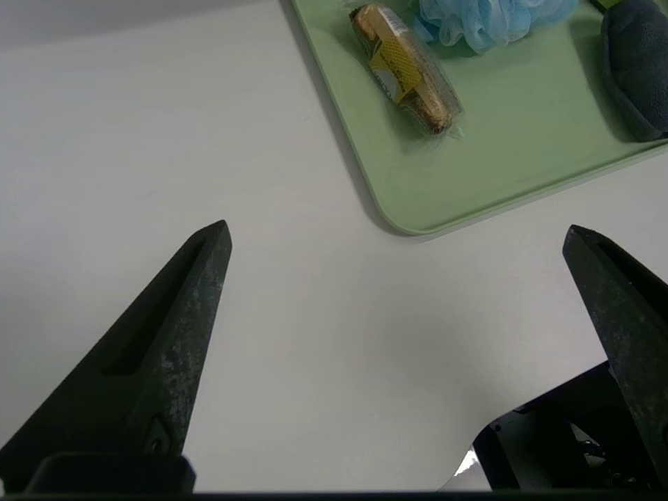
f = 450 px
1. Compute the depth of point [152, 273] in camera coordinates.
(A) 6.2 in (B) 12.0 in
B
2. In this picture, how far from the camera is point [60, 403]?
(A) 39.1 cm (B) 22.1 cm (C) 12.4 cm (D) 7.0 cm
D
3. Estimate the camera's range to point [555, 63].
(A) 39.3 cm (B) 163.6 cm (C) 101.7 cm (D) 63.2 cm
A
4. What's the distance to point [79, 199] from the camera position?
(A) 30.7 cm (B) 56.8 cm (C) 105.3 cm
A
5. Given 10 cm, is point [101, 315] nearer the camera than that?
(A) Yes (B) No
B
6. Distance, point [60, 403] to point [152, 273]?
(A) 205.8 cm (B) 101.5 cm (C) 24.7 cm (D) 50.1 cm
C
